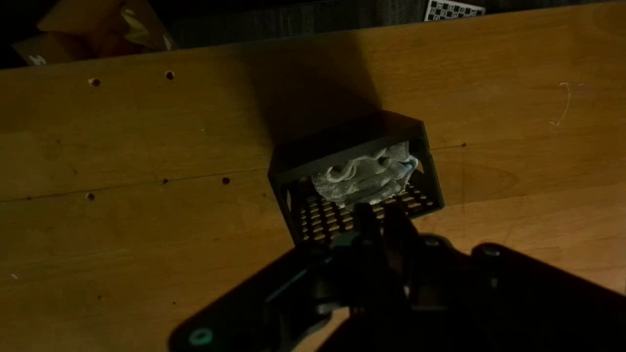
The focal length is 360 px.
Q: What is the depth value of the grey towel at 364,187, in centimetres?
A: Approximately 34.4 centimetres.
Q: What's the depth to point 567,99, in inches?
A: Approximately 16.8 inches.
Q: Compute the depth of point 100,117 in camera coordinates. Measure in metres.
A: Approximately 0.401 metres.
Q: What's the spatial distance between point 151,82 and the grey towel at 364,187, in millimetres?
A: Approximately 259 millimetres.
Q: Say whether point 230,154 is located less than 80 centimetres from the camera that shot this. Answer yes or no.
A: Yes.
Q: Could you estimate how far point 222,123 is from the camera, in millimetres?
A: Approximately 411 millimetres.
